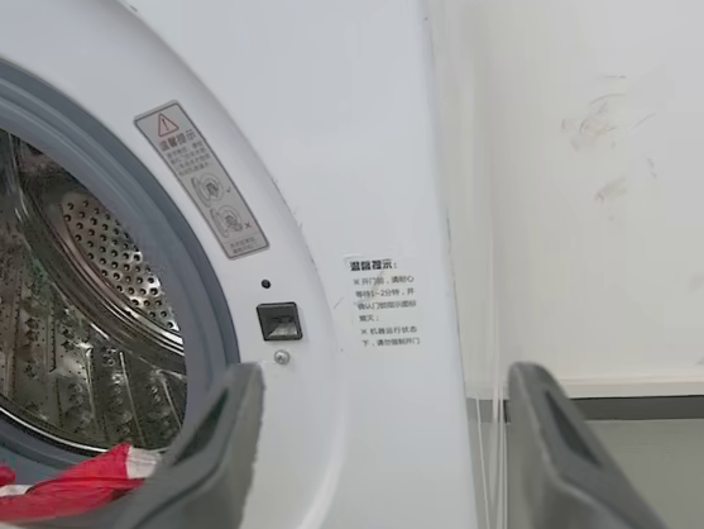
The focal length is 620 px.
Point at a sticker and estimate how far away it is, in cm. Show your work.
Location: (168, 129)
Endpoints: (155, 110), (252, 250)
Span in the image = √((252 − 155)² + (250 − 110)²) = 170 px
True span ≈ 8.2 cm
Depth = focal length × true span / span in the image = 620 × 8.2 / 170 = 29.9 cm
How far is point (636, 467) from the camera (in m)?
0.907
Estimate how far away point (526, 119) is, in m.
0.827
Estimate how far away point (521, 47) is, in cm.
78.4
